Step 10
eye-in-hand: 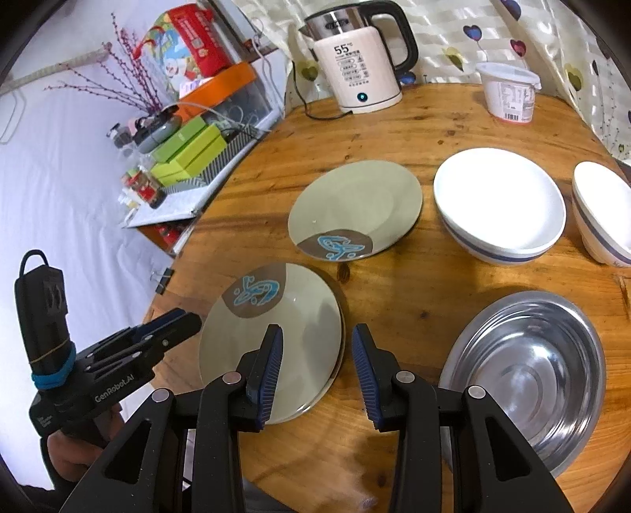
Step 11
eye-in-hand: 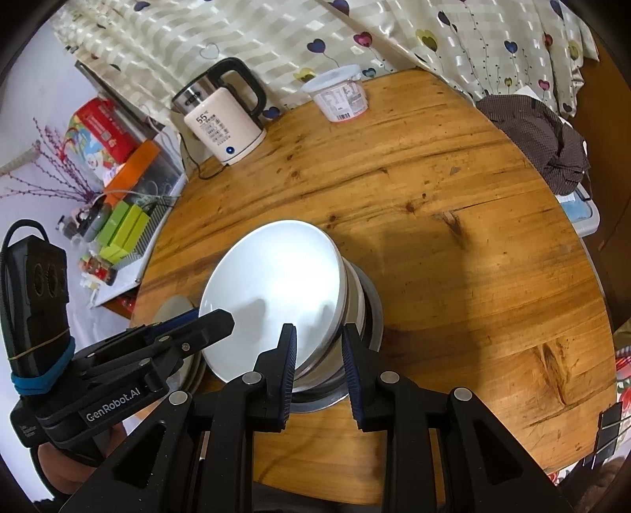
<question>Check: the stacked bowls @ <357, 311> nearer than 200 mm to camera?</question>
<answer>Yes</answer>
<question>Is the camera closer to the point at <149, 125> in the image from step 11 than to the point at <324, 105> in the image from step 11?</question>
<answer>No</answer>
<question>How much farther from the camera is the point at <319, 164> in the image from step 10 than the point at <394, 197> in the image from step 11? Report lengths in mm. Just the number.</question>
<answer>103</answer>
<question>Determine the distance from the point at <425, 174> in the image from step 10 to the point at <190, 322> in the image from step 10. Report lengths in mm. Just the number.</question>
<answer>291</answer>
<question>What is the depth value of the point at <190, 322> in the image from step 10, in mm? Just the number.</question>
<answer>176</answer>
